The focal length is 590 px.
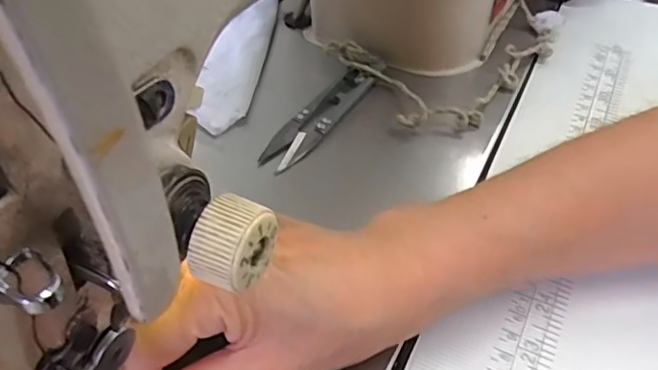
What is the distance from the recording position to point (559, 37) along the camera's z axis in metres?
0.378

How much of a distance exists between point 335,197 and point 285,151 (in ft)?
0.121

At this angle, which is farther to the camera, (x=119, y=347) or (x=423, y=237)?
(x=423, y=237)

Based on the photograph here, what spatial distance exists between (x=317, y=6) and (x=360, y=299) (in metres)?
0.219

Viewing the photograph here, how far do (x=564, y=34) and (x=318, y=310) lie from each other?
276 mm

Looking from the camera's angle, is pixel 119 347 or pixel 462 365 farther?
pixel 462 365

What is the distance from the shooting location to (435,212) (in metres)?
0.238

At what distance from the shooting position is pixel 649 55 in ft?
1.257

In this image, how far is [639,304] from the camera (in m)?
0.252

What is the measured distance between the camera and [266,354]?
0.203 m

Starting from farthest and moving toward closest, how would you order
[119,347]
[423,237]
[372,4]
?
[372,4] → [423,237] → [119,347]

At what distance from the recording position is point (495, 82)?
34.6 cm

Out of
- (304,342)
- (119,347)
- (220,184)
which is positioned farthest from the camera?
(220,184)

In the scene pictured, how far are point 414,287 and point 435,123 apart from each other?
134 millimetres

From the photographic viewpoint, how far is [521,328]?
24.8 centimetres

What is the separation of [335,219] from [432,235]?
0.097m

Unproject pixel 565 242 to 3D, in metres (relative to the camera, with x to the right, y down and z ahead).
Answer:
(0.094, 0.023, 0.234)

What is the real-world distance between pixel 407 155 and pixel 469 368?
12.6 centimetres

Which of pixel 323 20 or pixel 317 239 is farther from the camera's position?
pixel 323 20

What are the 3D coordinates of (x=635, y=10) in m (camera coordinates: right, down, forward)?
(0.214, -0.122, 0.409)

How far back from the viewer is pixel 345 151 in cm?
32.6

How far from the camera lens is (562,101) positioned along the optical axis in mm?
342

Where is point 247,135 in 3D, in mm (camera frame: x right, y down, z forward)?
(-46, -28, 336)
